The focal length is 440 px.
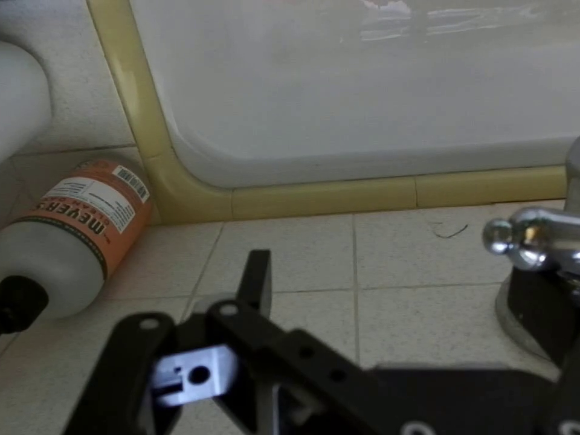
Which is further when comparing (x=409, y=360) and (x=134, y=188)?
(x=134, y=188)

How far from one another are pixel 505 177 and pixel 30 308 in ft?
1.096

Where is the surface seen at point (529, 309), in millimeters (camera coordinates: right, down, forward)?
(78, 30, 143)

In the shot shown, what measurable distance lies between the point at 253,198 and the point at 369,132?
11.2cm

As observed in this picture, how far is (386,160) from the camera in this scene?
0.359 metres

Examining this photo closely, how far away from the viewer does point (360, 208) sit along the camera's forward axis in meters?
0.360

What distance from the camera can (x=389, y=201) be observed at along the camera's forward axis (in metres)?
0.356

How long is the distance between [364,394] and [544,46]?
0.453 metres

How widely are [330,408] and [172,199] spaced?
31.7 cm

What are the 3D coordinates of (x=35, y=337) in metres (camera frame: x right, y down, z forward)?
(-0.160, 0.076, 0.285)

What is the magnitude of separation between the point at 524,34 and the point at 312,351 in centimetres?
44.7

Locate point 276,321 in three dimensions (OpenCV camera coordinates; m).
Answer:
(-0.008, 0.063, 0.267)

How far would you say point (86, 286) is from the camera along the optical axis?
0.274m

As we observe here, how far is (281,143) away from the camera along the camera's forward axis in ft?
1.237

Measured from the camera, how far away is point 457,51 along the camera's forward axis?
16.88 inches

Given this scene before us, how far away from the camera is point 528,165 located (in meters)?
0.342

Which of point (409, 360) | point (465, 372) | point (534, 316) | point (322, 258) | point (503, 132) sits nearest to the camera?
point (465, 372)

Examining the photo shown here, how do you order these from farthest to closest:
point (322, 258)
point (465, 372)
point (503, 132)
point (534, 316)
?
1. point (503, 132)
2. point (322, 258)
3. point (534, 316)
4. point (465, 372)

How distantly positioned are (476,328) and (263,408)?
0.181 metres

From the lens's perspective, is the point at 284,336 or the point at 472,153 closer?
the point at 284,336

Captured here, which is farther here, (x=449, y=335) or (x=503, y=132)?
(x=503, y=132)

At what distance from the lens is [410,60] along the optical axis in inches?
17.16

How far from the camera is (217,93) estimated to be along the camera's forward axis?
0.388 m
